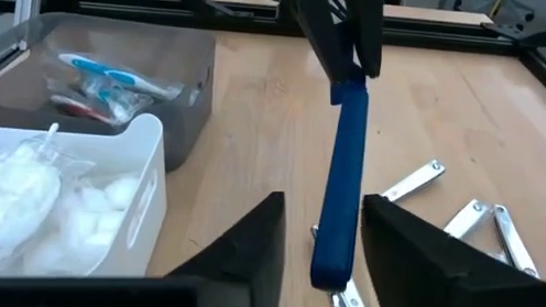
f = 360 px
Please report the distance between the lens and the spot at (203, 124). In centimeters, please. 37.7cm
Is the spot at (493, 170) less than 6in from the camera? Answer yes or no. no
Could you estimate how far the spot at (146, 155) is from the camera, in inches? 10.6in
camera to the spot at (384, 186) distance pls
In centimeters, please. 33.0cm
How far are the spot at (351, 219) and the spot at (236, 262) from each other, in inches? 1.7in
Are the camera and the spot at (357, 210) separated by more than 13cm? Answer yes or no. no
